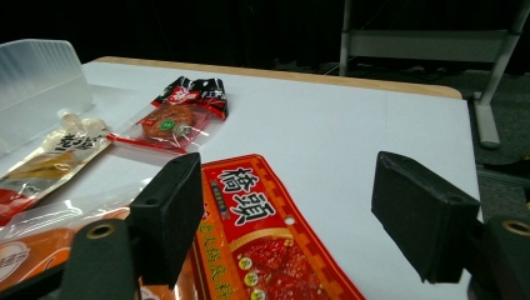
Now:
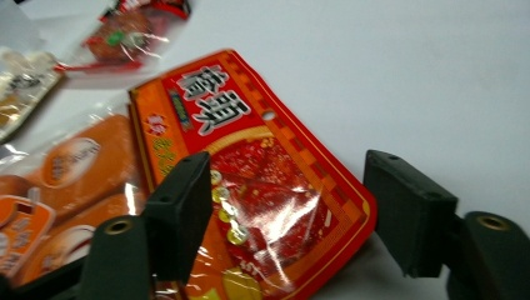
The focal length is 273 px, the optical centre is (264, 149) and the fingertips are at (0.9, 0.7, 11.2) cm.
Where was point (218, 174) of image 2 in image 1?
[249, 261]
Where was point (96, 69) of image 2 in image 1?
[144, 145]
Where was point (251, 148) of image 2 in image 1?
[276, 244]
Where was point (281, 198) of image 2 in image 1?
[299, 290]
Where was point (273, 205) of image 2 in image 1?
[292, 295]
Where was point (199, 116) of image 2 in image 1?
[235, 209]
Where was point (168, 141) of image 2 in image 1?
[210, 226]
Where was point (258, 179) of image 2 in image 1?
[281, 271]
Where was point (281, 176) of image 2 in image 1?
[299, 272]
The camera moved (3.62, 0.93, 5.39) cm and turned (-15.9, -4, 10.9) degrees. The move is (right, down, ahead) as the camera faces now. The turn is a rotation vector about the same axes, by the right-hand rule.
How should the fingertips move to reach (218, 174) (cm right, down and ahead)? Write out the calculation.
Same point in image 1: (249, 261)
Lens distortion: small
With the camera's turn undone = (249, 261) rotated by (15.9, 4, -10.9) degrees = (282, 179)
Parallax in x = 282 - 218 = 64 px
Pixels from centre = 282 - 264 = 18 px
Depth = (focal length × move right - pixels from centre × move ahead) / parallax = (273 × 3.62 - 18 × 5.39) / 64 = (988.26 - 97.02) / 64 = 891.24 / 64 = 13.9 cm
Right of the camera = (x - centre x) × depth / focal length = (218 - 264) × 13.9 / 273 = -2.3 cm
Down from the camera = (y - centre y) × depth / focal length = (174 - 149) × 13.9 / 273 = 1.3 cm
Offset = (right, down, depth) - fingertips = (-2.3, 1.3, 13.9) - (0.9, 0.7, 11.2) = (-3.2, 0.6, 2.7) cm
Between the fingers? no
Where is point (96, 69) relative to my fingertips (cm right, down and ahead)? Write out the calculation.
Same point in image 1: (144, 145)
Lens distortion: small
With the camera's turn undone = (144, 145) rotated by (15.9, 4, -10.9) degrees = (157, 90)
Parallax in x = 157 - 96 = 61 px
Pixels from centre = 157 - 264 = -107 px
Depth = (focal length × move right - pixels from centre × move ahead) / parallax = (273 × 3.62 - (-107) × 5.39) / 61 = (988.26 - (-576.73)) / 61 = 1564.99 / 61 = 25.7 cm
Right of the camera ≈ -16.0 cm
Down from the camera ≈ -7.7 cm
Offset = (right, down, depth) - fingertips = (-16.0, -7.7, 25.7) - (0.9, 0.7, 11.2) = (-16.9, -8.4, 14.5) cm
Between the fingers? no
